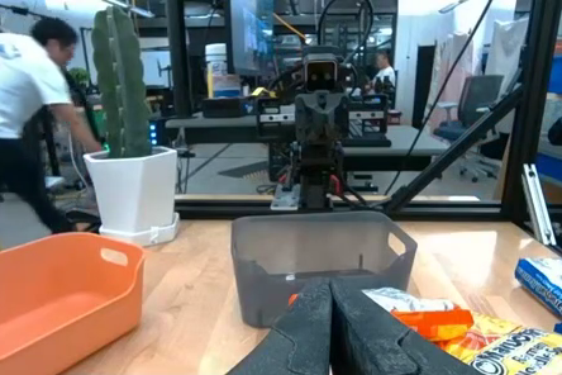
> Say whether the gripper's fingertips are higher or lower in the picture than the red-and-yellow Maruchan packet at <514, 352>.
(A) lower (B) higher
(B)
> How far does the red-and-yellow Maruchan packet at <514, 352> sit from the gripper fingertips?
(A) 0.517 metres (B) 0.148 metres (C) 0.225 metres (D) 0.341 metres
(C)
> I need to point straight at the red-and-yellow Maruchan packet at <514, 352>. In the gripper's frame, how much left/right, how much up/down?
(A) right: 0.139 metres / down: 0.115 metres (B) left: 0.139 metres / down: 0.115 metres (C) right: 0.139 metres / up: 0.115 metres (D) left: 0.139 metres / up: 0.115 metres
(A)
